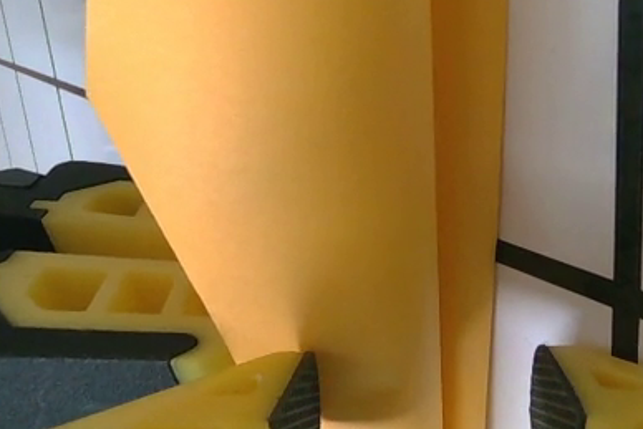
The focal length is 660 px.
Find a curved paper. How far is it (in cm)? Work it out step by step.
Pixel: (280, 68)
Opposite edges: (104, 122), (503, 137)
Span in pixels = √((503 − 104)² + (137 − 122)²) = 399 px
True span ≈ 5.8 cm
Depth = focal length × true span / span in pixels = 660 × 5.8 / 399 = 9.6 cm
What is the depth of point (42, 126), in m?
0.354
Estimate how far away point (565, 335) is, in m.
0.094
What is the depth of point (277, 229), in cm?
9.5
